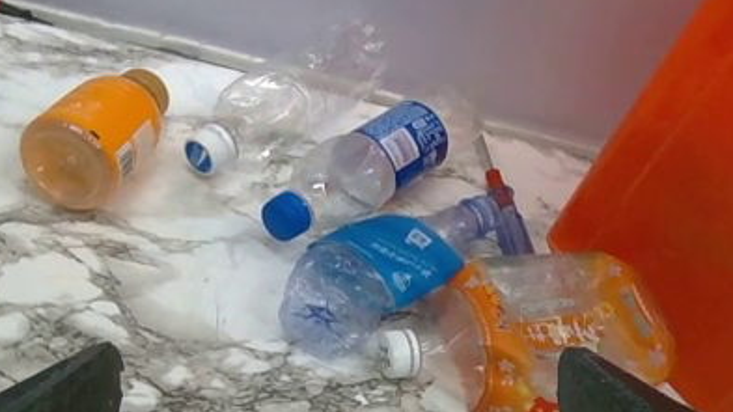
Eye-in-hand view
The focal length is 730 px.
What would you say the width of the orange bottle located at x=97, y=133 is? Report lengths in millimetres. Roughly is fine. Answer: Roughly 59 millimeters.
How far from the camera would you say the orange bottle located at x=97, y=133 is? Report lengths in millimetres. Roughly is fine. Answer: Roughly 433 millimeters.
